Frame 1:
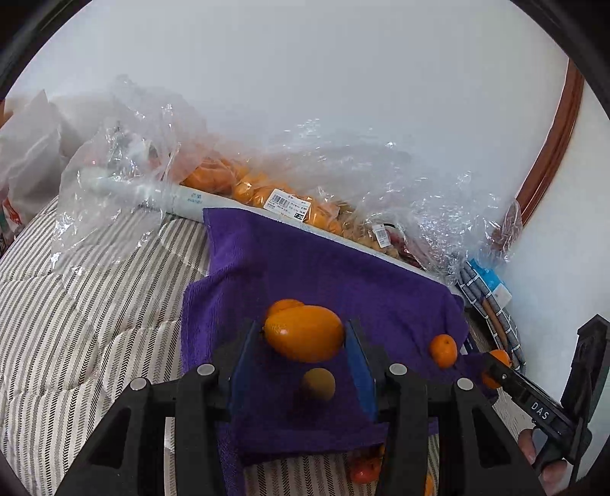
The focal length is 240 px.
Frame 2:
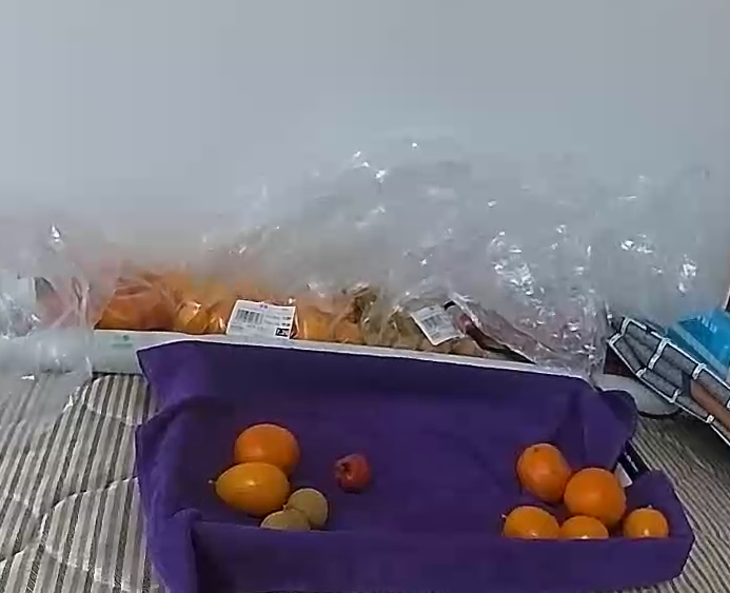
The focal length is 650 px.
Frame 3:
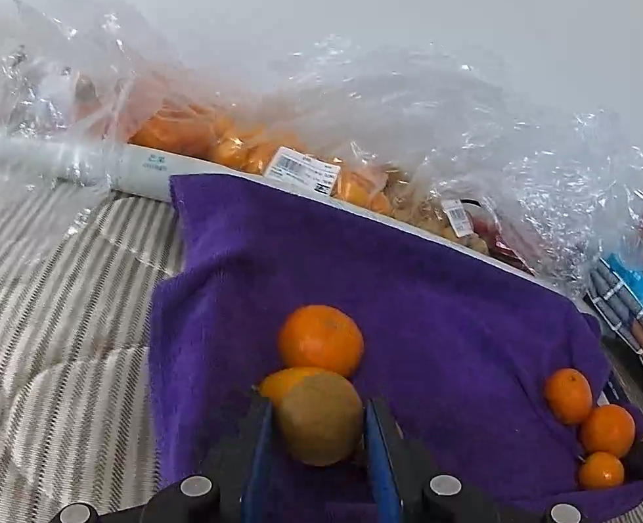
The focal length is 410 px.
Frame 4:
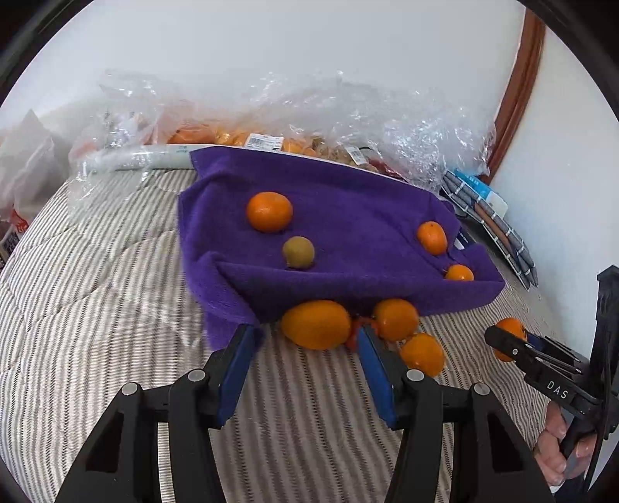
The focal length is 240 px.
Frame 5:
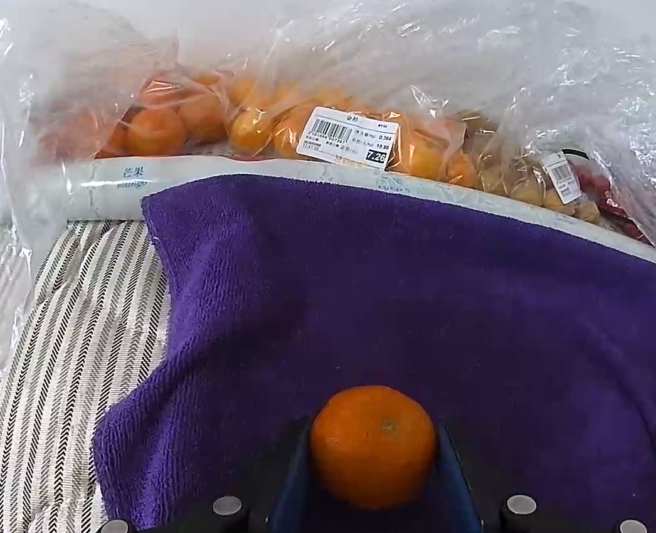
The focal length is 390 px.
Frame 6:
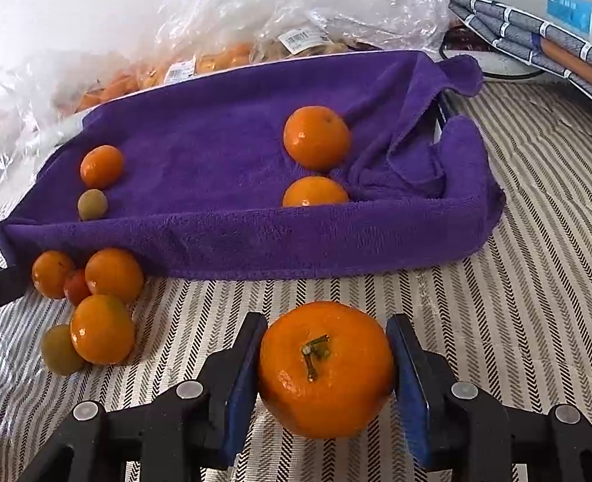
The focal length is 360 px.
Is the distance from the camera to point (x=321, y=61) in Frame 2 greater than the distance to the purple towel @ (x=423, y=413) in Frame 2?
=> yes
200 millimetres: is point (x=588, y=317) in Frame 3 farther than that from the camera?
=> yes
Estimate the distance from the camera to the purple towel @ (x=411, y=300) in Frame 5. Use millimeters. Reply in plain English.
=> The purple towel @ (x=411, y=300) in Frame 5 sits 172 millimetres from the camera.
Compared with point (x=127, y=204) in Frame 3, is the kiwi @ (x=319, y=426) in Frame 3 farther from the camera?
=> no
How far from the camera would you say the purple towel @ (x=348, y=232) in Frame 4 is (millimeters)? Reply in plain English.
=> Seen from the camera, the purple towel @ (x=348, y=232) in Frame 4 lies at a depth of 244 millimetres.
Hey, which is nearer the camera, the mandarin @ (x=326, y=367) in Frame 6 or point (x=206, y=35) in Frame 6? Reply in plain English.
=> Depth-wise, of the mandarin @ (x=326, y=367) in Frame 6 and point (x=206, y=35) in Frame 6, the nearer is the mandarin @ (x=326, y=367) in Frame 6.
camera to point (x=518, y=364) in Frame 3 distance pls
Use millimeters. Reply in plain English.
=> From where the picture was taken, point (x=518, y=364) in Frame 3 is about 267 millimetres away.
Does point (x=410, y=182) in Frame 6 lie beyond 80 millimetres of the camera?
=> yes
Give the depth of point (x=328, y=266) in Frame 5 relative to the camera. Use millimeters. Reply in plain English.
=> Relative to the camera, point (x=328, y=266) in Frame 5 sits at a depth of 167 millimetres.
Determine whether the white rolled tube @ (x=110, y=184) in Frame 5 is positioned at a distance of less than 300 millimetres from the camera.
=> yes
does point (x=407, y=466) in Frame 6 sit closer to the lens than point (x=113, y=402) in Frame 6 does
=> yes
